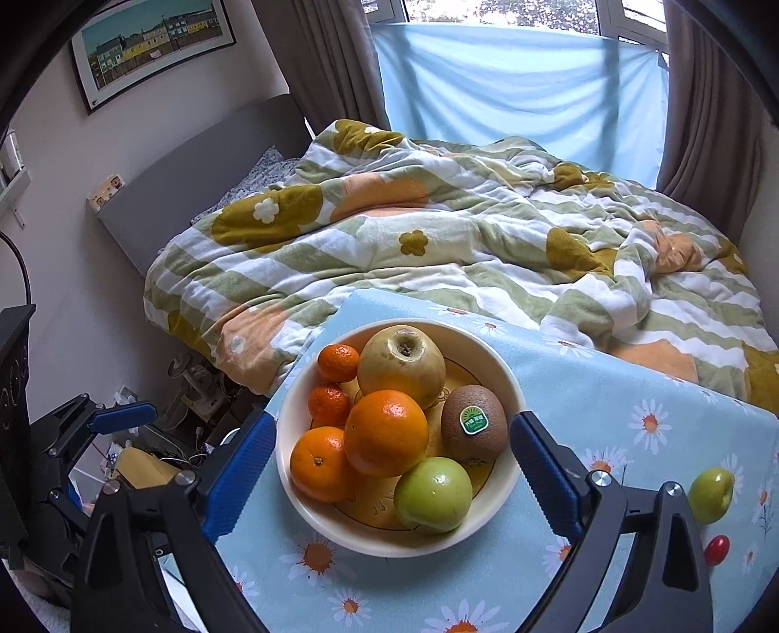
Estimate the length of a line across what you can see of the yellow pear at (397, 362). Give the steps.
Real span: about 6.7 cm
Opposite edges: (361, 354), (445, 374)
Span in the image = sqrt((445 - 361)^2 + (374 - 354)^2) = 86 px
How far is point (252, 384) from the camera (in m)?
0.609
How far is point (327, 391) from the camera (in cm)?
24.1
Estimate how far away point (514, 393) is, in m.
0.210
